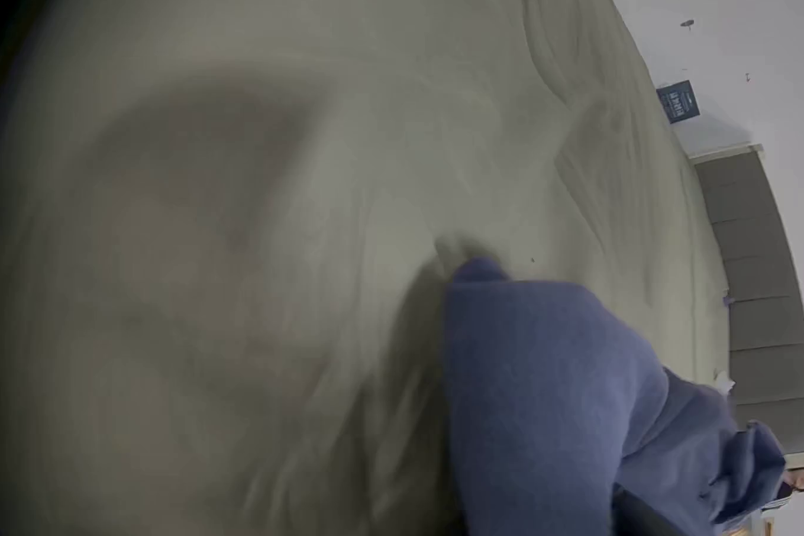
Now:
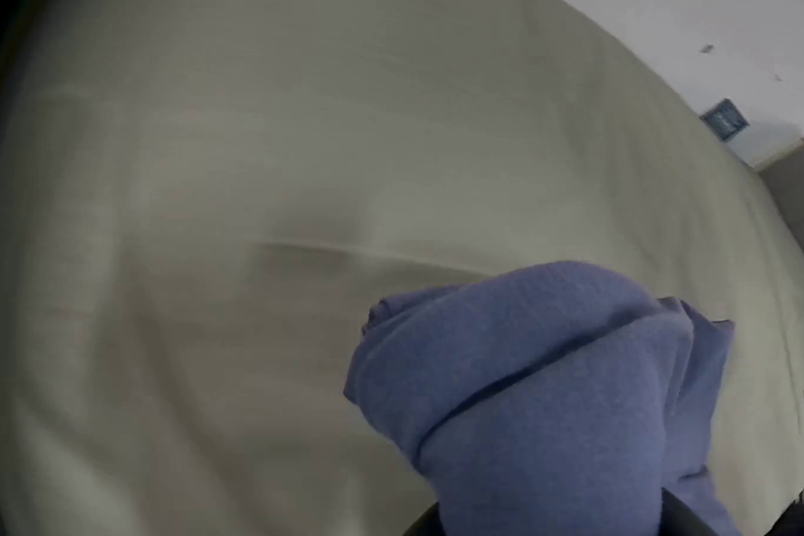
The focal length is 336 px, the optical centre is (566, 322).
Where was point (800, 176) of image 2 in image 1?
[736, 180]
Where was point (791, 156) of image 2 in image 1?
[733, 159]
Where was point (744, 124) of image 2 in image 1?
[695, 113]
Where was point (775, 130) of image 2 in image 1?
[726, 130]
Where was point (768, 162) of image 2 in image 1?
[708, 158]
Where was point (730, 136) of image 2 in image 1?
[678, 121]
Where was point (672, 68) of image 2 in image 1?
[643, 30]
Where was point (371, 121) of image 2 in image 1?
out of view
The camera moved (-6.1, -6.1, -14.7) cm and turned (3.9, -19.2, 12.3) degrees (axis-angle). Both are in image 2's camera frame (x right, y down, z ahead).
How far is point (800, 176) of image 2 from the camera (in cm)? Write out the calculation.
Same point in image 1: (736, 180)
Lens distortion: too large to triangulate
Depth by eye: about 105.2 cm
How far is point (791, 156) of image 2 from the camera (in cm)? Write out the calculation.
Same point in image 1: (733, 159)
Lens distortion: too large to triangulate
Depth by eye: about 108.8 cm
